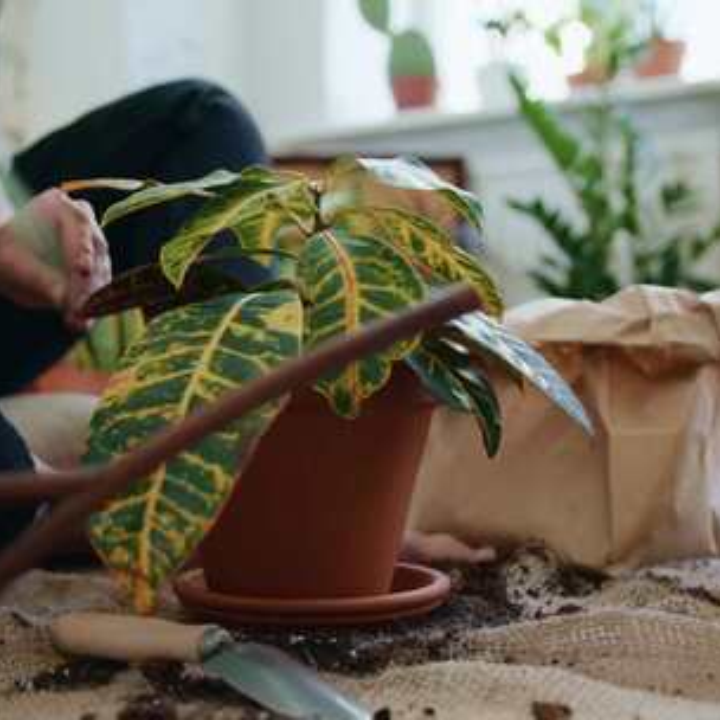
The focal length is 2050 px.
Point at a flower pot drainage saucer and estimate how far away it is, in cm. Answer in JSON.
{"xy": [318, 612], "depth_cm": 124.5}
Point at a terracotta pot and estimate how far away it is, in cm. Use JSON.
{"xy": [323, 500], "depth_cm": 124.9}
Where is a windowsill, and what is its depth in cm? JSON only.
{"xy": [579, 98], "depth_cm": 323.7}
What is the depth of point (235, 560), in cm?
127.5
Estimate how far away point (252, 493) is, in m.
1.254
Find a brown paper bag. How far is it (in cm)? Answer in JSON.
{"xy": [640, 434], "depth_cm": 162.5}
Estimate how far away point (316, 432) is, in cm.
123.9
